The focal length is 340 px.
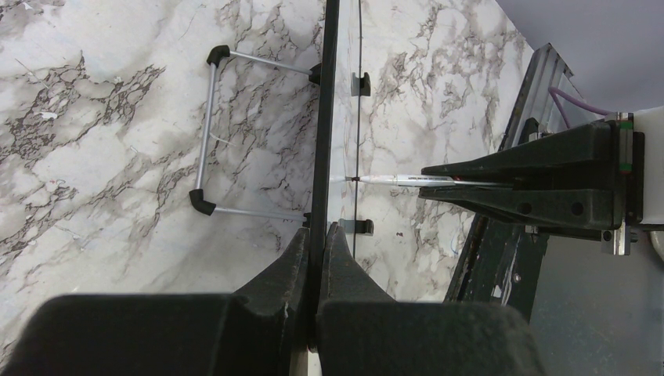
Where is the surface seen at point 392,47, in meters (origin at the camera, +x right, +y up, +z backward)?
(0.076, 0.191, -0.446)

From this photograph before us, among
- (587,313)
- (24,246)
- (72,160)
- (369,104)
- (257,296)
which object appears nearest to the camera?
(257,296)

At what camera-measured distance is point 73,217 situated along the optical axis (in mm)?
237

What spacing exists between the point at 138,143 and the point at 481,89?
48.4cm

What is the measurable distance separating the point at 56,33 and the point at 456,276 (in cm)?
45.4

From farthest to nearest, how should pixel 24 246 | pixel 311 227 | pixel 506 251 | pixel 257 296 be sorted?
1. pixel 506 251
2. pixel 24 246
3. pixel 311 227
4. pixel 257 296

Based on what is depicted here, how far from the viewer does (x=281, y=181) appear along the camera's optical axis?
0.322 m

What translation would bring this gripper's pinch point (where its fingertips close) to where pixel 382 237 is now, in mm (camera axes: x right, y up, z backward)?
(59, -31, -221)

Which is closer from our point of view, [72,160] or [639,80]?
[72,160]

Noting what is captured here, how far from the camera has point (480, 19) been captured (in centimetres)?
57.9

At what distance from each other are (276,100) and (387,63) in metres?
0.173

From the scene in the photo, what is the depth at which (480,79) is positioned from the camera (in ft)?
1.758

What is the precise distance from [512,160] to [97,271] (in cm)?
29.8

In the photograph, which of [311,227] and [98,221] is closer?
[311,227]

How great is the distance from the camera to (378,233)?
369 millimetres

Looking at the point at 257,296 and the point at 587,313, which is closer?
the point at 257,296

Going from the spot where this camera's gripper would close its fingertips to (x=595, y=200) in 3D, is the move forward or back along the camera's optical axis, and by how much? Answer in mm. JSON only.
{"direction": "forward", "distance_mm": 33}

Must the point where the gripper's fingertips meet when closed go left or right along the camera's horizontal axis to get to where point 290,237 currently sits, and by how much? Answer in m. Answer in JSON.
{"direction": "left", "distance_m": 0.035}

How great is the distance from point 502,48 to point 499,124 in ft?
0.531

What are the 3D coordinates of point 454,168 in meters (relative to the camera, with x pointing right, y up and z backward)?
(0.090, 0.017, -0.256)

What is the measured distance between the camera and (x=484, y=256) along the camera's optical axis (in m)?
0.442

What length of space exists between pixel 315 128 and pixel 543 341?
42.9 cm

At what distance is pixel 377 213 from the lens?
14.74 inches

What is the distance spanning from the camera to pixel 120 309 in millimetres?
35

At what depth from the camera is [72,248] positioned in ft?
0.762

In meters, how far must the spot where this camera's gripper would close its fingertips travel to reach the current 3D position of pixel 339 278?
0.060

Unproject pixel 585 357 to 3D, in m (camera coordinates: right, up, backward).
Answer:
(0.382, -0.253, -0.511)
